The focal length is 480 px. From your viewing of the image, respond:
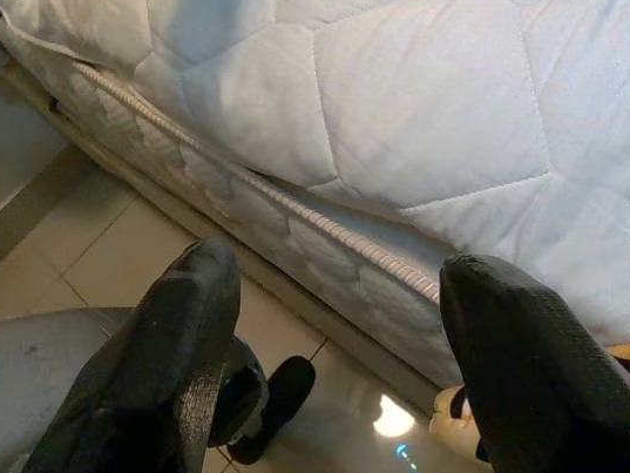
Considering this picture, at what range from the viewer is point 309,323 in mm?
822

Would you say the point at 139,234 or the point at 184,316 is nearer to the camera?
the point at 184,316

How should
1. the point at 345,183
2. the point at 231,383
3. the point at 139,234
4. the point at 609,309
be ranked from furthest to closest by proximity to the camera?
the point at 139,234 → the point at 231,383 → the point at 345,183 → the point at 609,309

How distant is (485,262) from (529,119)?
0.153 metres

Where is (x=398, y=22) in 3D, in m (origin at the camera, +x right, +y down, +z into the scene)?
(0.045, -0.115, 0.257)

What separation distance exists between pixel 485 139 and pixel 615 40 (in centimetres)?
6.7

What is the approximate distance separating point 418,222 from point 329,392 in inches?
22.83

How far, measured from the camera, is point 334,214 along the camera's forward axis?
31.9cm

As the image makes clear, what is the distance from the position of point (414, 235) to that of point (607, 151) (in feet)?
0.342

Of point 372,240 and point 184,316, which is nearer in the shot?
point 184,316

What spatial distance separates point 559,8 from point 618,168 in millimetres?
83

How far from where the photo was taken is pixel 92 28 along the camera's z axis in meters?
0.397

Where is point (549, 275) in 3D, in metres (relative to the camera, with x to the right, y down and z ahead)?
(0.105, 0.018, 0.217)

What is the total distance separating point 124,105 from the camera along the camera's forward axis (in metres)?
0.447

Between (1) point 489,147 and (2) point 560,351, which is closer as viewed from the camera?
(2) point 560,351

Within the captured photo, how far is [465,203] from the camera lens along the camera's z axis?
0.234 metres

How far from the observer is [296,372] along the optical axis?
0.766 meters

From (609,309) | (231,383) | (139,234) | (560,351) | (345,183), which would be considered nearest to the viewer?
(560,351)

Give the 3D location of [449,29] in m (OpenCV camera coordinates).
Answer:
(0.069, -0.105, 0.243)

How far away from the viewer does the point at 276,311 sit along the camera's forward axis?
2.776 ft

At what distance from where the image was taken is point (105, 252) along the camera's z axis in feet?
3.203

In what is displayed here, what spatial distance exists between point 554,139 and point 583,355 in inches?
6.86

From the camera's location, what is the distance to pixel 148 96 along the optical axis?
394 mm
